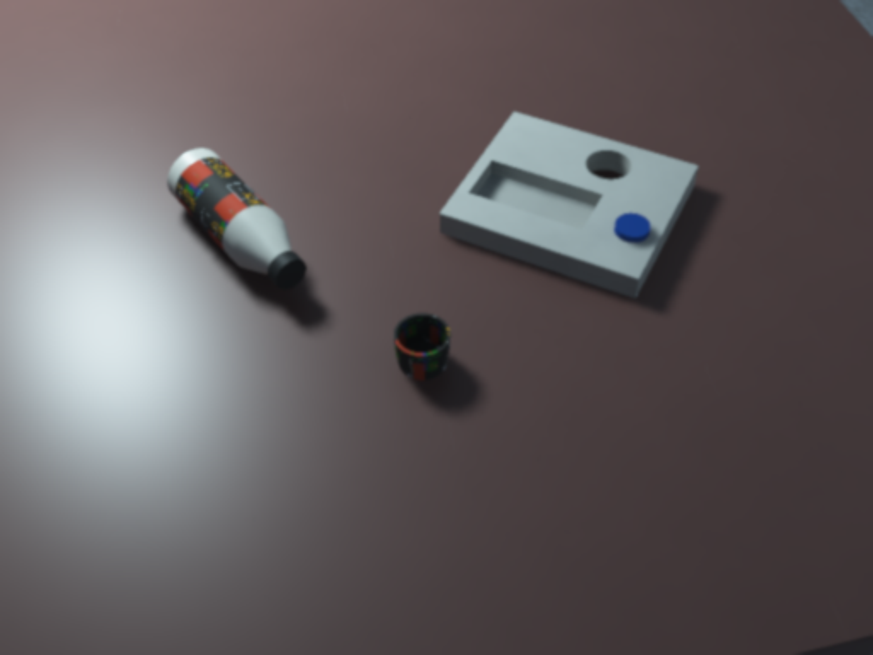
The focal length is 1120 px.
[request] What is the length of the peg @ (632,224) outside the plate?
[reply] 0.3 inches
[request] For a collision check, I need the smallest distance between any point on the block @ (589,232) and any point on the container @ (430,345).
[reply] 4.7 inches
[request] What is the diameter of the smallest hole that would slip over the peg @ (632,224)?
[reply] 1.2 inches
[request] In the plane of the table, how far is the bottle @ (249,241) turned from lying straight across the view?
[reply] 52 deg
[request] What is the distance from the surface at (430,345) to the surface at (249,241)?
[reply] 6.9 inches
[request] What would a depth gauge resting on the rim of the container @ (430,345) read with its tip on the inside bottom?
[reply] 1.1 inches
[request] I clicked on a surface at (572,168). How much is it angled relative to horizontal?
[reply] 0 deg
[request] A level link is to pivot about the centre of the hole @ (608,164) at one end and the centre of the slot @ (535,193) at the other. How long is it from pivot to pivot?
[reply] 3.1 inches
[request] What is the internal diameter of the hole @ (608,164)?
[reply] 1.7 inches
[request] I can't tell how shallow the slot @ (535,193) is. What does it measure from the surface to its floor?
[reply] 0.6 inches
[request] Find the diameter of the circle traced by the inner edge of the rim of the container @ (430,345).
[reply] 1.6 inches
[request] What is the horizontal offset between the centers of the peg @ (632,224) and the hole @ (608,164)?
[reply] 3.5 inches
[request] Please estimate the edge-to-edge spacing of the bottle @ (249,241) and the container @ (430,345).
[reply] 4.1 inches
